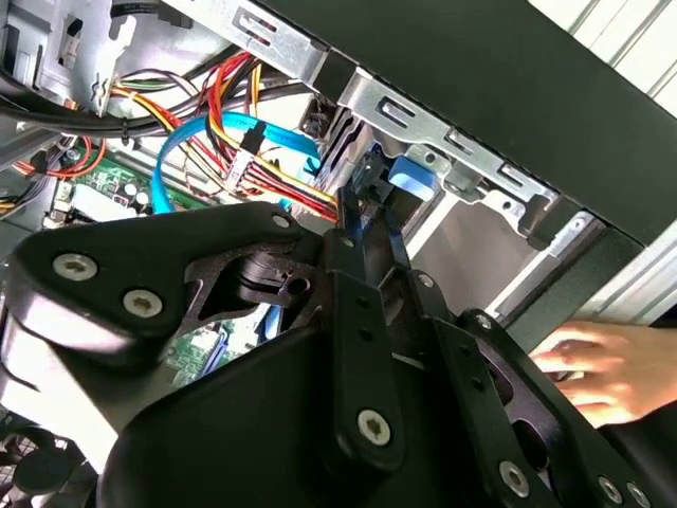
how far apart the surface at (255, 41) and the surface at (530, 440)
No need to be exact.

~12 cm

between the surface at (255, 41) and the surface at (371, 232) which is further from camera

the surface at (371, 232)

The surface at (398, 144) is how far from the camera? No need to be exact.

~15 cm

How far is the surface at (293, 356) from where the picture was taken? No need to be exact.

~8 cm

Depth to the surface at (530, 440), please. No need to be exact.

~10 cm

